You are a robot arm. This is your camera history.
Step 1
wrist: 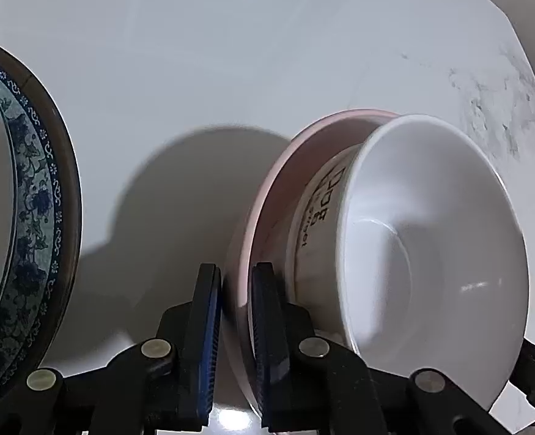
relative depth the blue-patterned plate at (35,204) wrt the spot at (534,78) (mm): -400
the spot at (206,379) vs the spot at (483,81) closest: spot at (206,379)
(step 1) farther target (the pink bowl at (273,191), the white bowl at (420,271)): white bowl
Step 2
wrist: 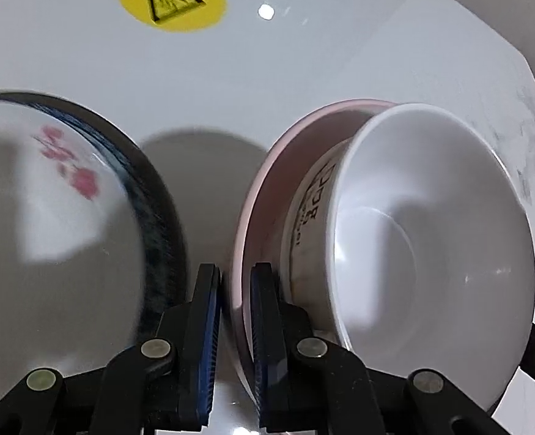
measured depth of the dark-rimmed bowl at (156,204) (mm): 195
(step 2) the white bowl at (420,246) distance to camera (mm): 169
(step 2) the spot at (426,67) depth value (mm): 405
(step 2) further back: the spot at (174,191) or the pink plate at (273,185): spot at (174,191)
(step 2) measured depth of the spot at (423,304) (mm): 165
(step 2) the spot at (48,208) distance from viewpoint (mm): 177
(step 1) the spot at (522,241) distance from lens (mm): 144
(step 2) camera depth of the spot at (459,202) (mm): 158
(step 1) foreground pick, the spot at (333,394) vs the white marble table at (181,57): spot at (333,394)
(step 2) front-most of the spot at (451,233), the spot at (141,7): spot at (451,233)
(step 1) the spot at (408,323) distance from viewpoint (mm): 169
